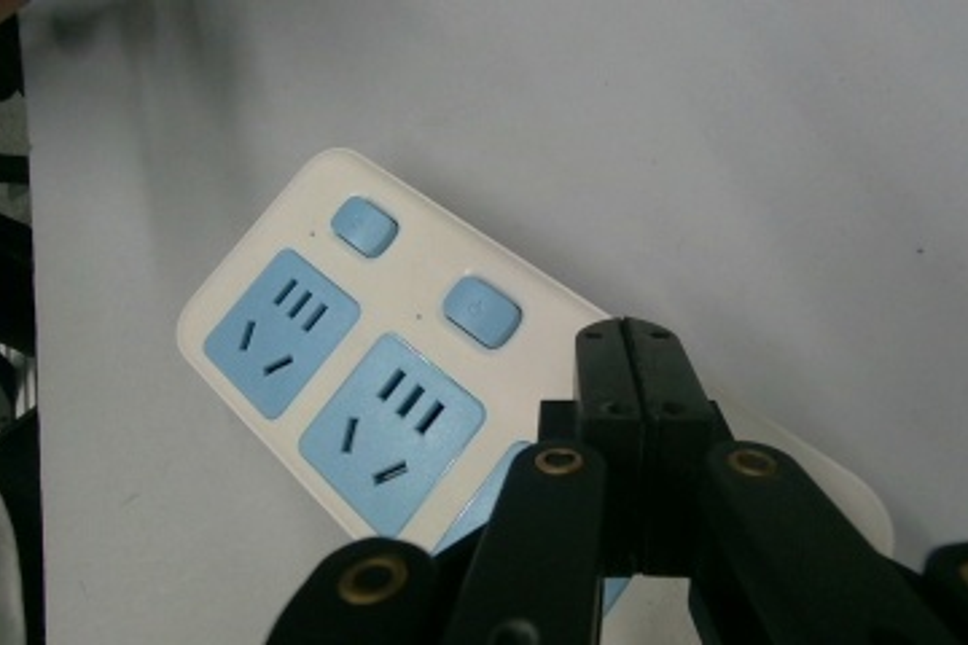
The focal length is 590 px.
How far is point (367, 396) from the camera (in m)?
0.132
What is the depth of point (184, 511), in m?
0.170
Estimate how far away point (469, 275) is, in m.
0.135
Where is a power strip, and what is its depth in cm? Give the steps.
Position in the image: (377, 331)
Endpoints: (294, 470), (467, 227)
Size in the image = √((467 − 294)² + (470 − 227)²) = 298 px
Physical size ≈ 6.8 cm
Distance = focal length × physical size / size in the image = 590 × 6.8 / 298 = 13.5 cm
